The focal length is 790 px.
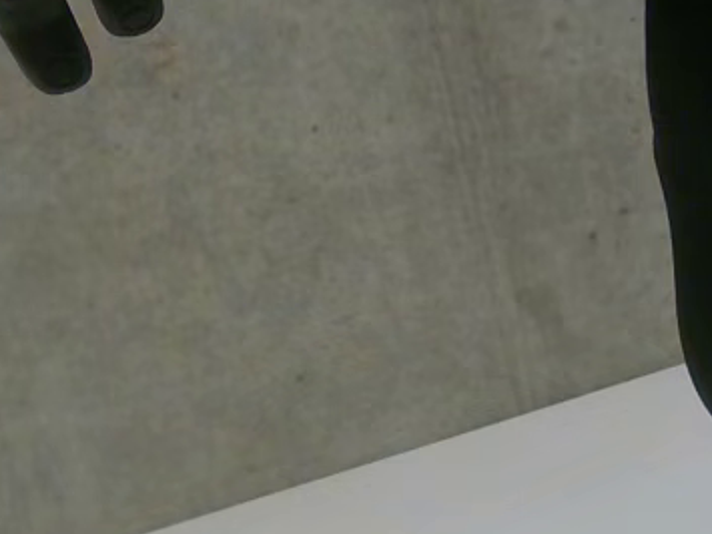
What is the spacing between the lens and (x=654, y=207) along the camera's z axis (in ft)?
2.512

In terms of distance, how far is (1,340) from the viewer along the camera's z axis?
0.689 metres

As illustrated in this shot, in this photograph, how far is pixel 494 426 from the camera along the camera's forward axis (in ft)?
2.481

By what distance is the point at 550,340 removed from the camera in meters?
0.766

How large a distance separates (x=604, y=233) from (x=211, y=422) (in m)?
0.415

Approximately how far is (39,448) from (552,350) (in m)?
0.487

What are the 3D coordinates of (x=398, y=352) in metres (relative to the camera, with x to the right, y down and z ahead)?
(0.040, 0.081, 0.744)

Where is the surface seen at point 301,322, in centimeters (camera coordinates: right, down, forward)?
(-4.9, 5.1, 72.6)

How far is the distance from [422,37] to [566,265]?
0.256 m

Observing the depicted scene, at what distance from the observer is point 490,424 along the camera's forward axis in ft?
2.510

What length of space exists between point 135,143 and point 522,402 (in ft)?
1.428

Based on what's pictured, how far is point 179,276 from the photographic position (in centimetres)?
70.4

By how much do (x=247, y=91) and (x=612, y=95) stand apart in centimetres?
34.1

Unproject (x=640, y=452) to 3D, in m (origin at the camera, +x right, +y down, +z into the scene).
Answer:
(0.231, 0.151, 0.630)

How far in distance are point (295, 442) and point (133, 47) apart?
1.252 ft

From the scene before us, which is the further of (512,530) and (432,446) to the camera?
(432,446)

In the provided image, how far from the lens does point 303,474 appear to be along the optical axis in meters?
0.744

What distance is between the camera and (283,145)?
702mm

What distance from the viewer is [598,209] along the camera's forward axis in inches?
29.73
